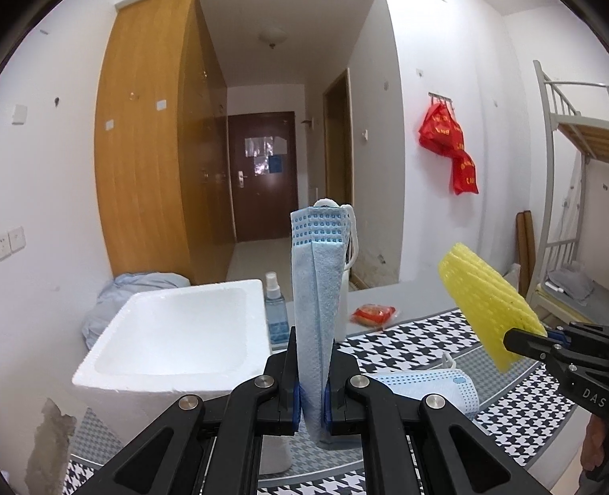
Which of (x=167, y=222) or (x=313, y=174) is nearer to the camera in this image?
(x=167, y=222)

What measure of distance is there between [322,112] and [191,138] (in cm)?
183.5

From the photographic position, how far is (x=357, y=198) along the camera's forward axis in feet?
6.748

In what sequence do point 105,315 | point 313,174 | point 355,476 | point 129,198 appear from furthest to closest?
point 313,174
point 129,198
point 105,315
point 355,476

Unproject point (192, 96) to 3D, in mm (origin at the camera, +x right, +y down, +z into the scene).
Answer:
(-770, -1055, 1341)

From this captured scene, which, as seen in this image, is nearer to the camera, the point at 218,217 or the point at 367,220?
the point at 367,220

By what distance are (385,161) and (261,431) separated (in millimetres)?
1692

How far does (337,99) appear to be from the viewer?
2412 mm

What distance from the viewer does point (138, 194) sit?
1154mm

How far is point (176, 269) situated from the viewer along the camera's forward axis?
4.349ft

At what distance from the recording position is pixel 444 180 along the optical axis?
4.491ft

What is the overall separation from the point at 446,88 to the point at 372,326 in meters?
1.647

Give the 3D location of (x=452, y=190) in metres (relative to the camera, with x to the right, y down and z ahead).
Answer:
(0.982, -0.401, 1.400)

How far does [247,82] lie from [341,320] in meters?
3.879

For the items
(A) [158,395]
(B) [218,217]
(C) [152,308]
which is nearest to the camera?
(A) [158,395]

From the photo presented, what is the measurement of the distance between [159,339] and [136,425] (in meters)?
0.151

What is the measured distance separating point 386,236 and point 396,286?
43.13 inches

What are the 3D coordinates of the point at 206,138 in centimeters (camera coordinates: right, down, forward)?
(-86.3, -97.7, 191.8)

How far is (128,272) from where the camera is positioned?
1260 mm

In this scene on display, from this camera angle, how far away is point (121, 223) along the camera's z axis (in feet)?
3.842

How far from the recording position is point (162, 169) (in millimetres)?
1152

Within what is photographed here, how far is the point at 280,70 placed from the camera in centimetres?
277.2

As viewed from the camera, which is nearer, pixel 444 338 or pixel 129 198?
pixel 444 338
